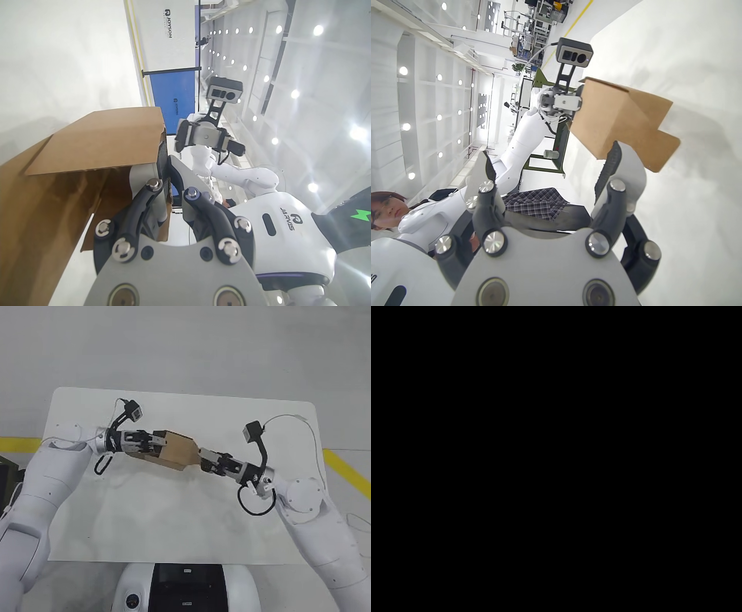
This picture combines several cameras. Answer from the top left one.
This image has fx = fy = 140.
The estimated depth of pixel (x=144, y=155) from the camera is 86 mm.
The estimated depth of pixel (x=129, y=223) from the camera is 68 mm.
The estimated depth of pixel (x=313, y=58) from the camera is 3317 mm.
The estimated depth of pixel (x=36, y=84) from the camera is 155 mm.
